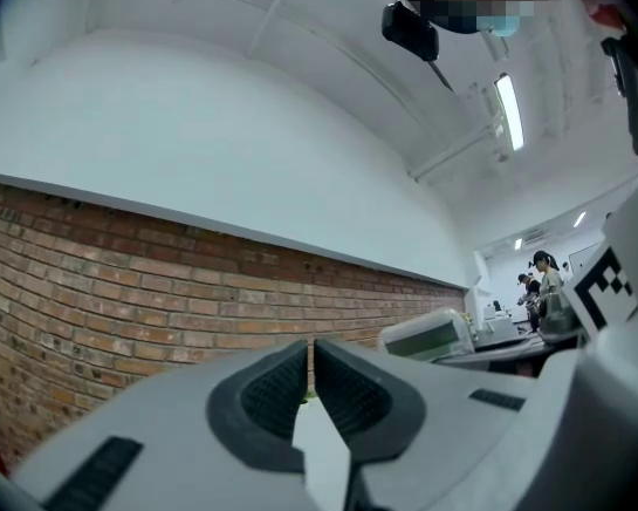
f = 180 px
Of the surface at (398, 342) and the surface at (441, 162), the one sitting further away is the surface at (441, 162).
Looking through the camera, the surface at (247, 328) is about 2.0 ft away.
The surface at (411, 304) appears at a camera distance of 4.4 ft.
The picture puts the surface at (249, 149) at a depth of 2.3 ft.
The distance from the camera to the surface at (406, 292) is 4.4 ft.
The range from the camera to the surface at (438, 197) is 8.7 ft.
